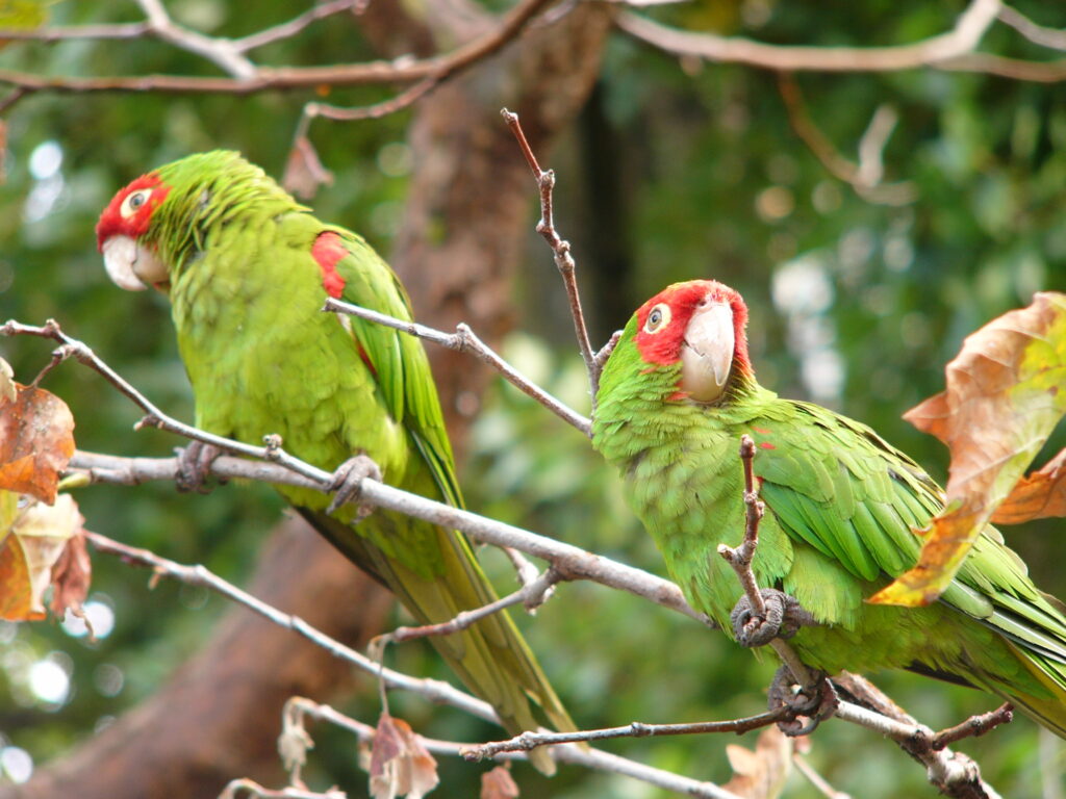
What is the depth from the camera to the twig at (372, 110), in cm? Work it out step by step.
Edges: (302, 115), (435, 88)
Actual size across the view ≈ 5.6 cm
Apparent size = √((435 − 302)² + (115 − 88)²) = 136 px
Focal length ≈ 7370 px
Distance = focal length × actual size ÷ apparent size = 7370 × 5.6 ÷ 136 = 303.5 cm
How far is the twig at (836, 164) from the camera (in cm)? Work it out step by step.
Edges: (776, 76), (915, 197)
Actual size across the view ≈ 8.8 cm
Apparent size = √((915 − 776)² + (197 − 76)²) = 184 px
Distance = focal length × actual size ÷ apparent size = 7370 × 8.8 ÷ 184 = 352.5 cm
